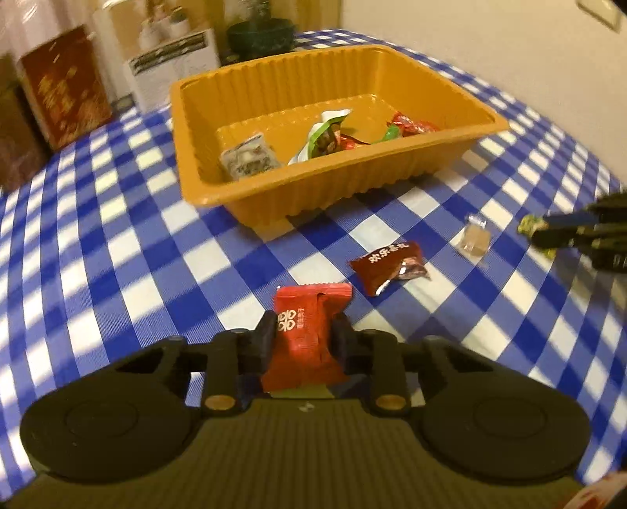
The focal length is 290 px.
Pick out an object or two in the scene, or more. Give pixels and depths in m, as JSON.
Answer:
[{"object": "red packet", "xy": [305, 337], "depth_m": 0.138}, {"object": "counter", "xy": [117, 255], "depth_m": 0.202}]

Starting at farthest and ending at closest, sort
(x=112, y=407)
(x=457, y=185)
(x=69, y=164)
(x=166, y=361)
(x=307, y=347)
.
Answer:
(x=69, y=164) → (x=457, y=185) → (x=307, y=347) → (x=166, y=361) → (x=112, y=407)

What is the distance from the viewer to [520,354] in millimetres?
150

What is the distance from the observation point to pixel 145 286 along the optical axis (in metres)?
0.187

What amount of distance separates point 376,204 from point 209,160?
0.138 metres

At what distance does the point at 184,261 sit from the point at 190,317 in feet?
0.151

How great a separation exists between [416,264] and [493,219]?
4.14 inches

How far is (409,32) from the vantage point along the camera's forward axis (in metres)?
0.478

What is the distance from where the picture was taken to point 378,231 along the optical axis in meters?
0.215

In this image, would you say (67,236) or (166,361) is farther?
(67,236)

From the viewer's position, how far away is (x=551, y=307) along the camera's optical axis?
0.167 meters

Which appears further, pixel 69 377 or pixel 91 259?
pixel 91 259

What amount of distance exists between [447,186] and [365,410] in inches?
9.39

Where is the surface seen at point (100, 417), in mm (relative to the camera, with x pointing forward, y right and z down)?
(45, -46, 38)

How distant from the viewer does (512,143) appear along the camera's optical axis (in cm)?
29.7

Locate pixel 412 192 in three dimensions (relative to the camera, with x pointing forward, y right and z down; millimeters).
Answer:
(238, 93, -48)

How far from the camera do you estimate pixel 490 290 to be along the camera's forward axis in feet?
0.594

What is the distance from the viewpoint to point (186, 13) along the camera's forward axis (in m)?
0.271
